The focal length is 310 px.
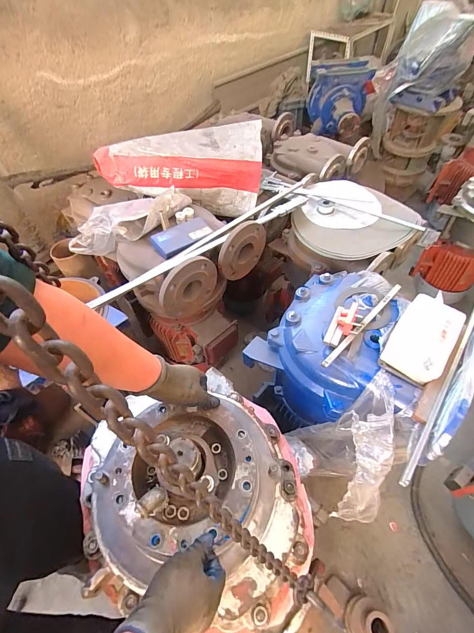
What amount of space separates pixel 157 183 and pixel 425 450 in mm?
960

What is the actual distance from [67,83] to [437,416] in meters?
1.886

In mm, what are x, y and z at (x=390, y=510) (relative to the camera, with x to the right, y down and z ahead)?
(542, 685, 1090)

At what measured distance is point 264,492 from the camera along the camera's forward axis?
0.583m

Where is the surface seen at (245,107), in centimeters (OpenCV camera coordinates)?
(5.5, -140.7, 207.7)

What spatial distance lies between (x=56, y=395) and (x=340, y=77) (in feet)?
6.996

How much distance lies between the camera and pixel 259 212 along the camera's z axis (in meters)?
0.920

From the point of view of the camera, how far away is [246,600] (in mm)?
492

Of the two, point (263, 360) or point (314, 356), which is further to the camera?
point (263, 360)

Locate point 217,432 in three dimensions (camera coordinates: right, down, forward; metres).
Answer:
(-0.038, 0.224, 0.597)

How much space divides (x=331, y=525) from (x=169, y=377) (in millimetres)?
944

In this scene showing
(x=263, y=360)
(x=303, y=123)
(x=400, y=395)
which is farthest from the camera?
(x=303, y=123)

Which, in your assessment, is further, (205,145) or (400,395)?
(205,145)

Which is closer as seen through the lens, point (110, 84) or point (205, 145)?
point (205, 145)

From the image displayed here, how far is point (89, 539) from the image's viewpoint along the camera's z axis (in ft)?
1.915

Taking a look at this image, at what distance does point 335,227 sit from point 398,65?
1.299 metres

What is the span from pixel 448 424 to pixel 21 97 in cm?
198.2

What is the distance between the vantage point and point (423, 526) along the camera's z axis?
1.067m

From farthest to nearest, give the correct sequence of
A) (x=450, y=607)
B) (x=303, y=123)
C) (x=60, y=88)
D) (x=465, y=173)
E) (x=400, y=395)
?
(x=303, y=123)
(x=465, y=173)
(x=60, y=88)
(x=450, y=607)
(x=400, y=395)

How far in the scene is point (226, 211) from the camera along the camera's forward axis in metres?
1.061

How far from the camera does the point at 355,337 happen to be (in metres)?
0.643

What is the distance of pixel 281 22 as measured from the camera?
76.30 inches

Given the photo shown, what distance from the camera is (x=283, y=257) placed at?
132.3 cm
